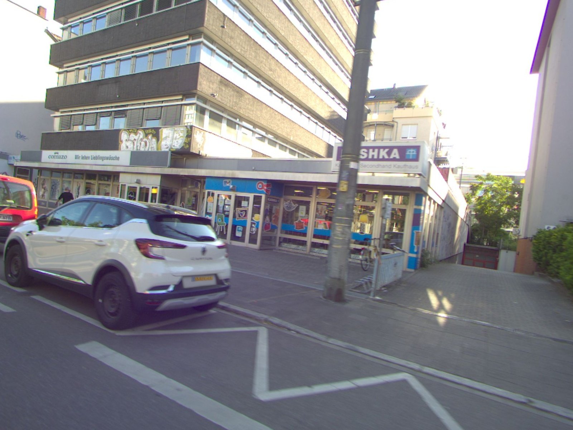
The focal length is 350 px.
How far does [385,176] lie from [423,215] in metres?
2.14

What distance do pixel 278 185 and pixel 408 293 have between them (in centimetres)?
759

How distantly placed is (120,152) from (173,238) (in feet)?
54.1

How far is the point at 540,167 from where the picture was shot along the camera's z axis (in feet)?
71.1

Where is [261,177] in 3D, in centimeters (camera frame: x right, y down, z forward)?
(-102, -141, 1409)

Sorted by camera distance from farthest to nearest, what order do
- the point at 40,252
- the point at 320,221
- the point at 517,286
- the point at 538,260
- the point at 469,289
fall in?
the point at 538,260, the point at 320,221, the point at 517,286, the point at 469,289, the point at 40,252

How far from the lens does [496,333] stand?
6.33m

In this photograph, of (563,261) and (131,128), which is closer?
(563,261)

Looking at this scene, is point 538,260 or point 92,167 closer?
point 538,260

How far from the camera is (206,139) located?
1806 cm

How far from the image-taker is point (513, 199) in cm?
4454

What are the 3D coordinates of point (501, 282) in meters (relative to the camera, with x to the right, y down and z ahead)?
(7.30, 2.24, 12.46)

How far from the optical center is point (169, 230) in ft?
14.8

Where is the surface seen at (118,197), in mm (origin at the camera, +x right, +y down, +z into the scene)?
(-10240, -1007, 20905)

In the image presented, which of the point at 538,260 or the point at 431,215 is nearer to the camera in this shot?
the point at 431,215

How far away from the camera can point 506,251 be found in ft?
111

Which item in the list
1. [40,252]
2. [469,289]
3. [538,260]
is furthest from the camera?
[538,260]

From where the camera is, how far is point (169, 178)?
1764 cm

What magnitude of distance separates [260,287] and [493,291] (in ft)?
23.4

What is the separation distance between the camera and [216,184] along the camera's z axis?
1540 cm

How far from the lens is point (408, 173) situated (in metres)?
11.6

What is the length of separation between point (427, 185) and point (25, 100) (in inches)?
1288

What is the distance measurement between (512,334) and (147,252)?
20.6ft
